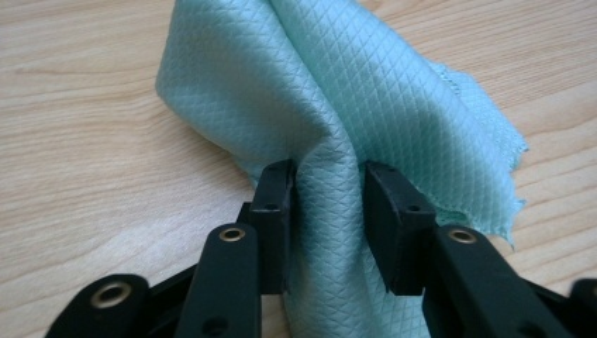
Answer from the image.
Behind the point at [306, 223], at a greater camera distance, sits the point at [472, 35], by 8.3 cm.
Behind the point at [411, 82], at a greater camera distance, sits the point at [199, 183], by 3.3 cm.
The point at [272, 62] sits 8.0 cm from the camera.
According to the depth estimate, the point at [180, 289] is 6.4 cm from the camera.
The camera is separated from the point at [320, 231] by 8.2 cm.
